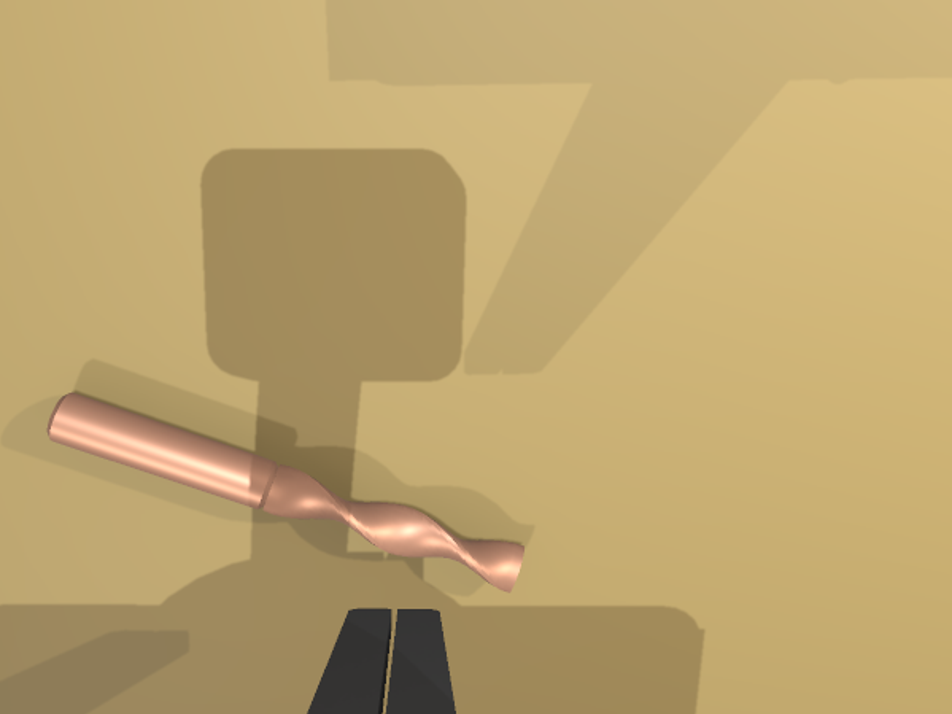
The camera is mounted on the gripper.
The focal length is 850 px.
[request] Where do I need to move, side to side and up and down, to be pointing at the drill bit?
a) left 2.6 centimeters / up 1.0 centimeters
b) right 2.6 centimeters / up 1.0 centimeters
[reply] a)
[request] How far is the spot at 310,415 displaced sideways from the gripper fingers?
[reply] Left 1.9 centimeters.
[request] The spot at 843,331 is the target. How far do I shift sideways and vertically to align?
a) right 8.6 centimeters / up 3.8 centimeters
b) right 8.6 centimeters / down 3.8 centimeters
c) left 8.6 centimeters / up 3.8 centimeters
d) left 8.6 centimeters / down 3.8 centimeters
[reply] a)
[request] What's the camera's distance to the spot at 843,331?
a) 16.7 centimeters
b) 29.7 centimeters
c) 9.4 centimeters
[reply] a)
